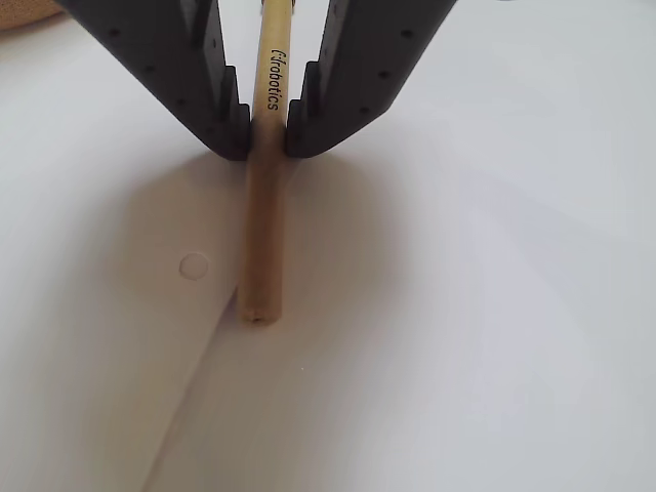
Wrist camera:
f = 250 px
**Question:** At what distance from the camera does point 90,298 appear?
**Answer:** Around 8.9 centimetres.

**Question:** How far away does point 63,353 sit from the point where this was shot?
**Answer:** Point 63,353 sits about 8.4 centimetres away.

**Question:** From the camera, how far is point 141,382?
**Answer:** Roughly 8.4 centimetres from the viewpoint.

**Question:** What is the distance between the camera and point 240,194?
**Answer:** Point 240,194 sits about 10.4 centimetres away.

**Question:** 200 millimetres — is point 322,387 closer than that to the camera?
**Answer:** Yes

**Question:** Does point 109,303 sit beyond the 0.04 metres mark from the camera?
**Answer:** Yes

